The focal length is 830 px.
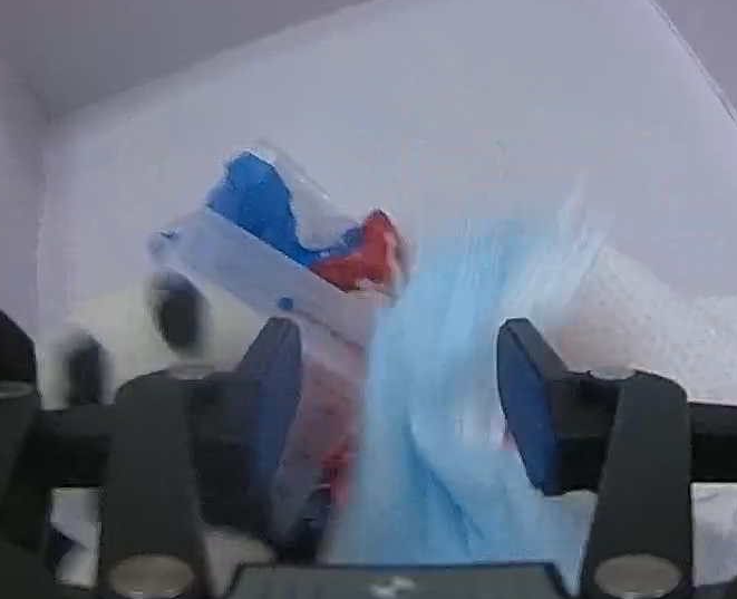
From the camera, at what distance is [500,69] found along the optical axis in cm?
34.3

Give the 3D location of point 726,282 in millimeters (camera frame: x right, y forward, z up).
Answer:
(124, 271, 2)

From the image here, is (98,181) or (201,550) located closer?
(201,550)

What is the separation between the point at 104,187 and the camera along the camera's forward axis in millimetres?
365

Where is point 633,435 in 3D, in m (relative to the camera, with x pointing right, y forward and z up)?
(0.027, 0.083, -0.015)

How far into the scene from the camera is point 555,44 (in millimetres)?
342

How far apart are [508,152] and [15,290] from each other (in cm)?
21.0

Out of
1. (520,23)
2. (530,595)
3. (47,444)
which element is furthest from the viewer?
(520,23)

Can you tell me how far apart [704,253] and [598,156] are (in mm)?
59

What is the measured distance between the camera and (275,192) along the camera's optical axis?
0.29 meters

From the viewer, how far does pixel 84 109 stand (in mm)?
393

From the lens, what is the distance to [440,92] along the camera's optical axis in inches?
13.60

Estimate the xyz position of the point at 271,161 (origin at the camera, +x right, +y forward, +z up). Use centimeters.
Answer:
(-3.4, 28.8, 4.8)

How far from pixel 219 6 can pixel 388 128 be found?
10.5 cm

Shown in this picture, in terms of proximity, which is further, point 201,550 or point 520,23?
point 520,23

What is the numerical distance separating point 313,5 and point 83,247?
15.8 cm

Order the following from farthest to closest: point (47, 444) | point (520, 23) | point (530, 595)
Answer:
point (520, 23) → point (47, 444) → point (530, 595)

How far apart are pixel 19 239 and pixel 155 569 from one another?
30.8cm

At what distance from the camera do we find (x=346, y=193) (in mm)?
332

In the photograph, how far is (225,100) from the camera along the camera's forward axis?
1.225ft

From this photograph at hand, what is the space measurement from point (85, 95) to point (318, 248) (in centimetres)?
17.2

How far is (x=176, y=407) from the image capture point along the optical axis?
3.55 inches
